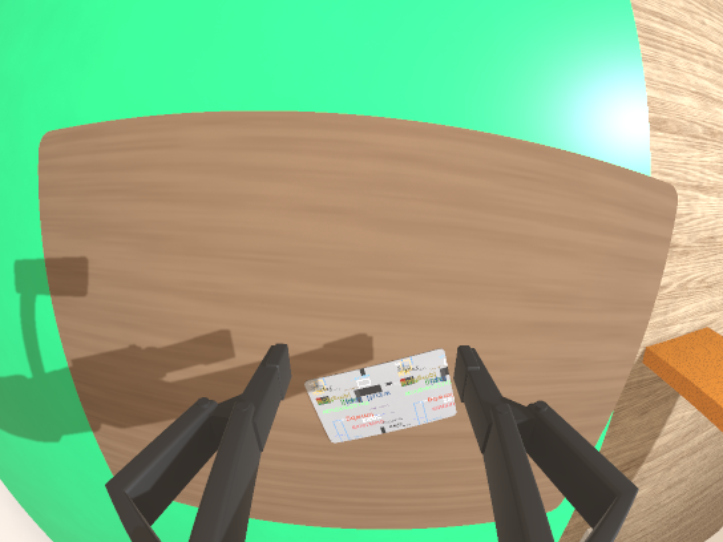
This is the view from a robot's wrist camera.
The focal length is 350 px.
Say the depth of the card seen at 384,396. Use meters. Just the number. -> 0.205
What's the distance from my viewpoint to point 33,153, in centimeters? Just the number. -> 16.0
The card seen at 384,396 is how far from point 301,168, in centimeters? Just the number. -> 14.0
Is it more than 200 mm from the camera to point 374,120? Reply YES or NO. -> NO
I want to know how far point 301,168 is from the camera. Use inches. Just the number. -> 6.6
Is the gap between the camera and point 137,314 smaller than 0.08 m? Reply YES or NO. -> NO
